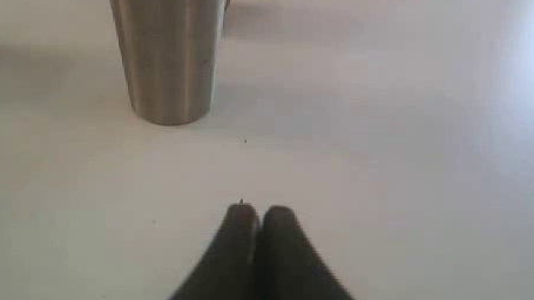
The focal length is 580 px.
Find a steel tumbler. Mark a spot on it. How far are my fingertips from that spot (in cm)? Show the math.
Where the fingertips would meet: pixel (261, 271), depth ≈ 12.0 cm
Steel tumbler: pixel (167, 19), depth ≈ 34.3 cm
Forward = object depth - fingertip depth = 34.3 - 12.0 = 22.3 cm
Right of the fingertips ≈ -5.3 cm
Down from the fingertips ≈ -8.7 cm
Distance = √(forward² + right² + down²) = √(22.3² + (-5.3)² + (-8.7)²) = 24.5 cm
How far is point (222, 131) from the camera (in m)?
0.404
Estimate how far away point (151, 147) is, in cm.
38.7
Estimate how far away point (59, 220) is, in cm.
32.9
